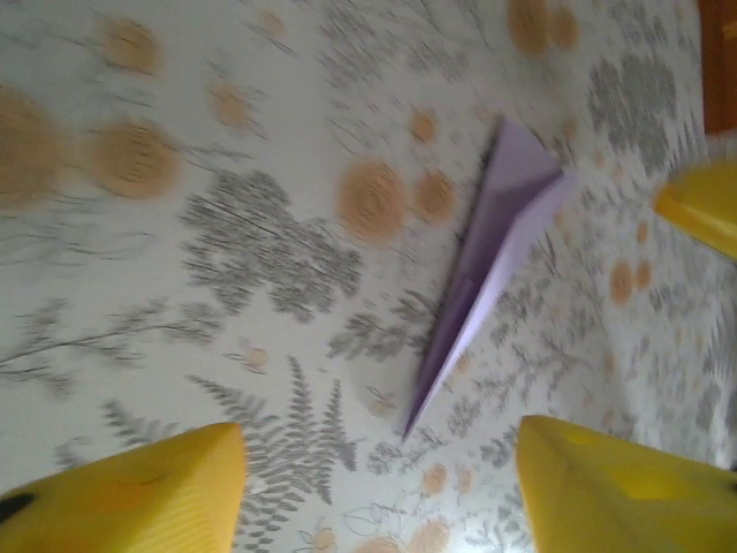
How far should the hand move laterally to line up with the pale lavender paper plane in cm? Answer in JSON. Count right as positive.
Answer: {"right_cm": 9.7}
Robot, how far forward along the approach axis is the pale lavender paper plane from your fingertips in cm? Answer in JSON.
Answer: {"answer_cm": 22.0}
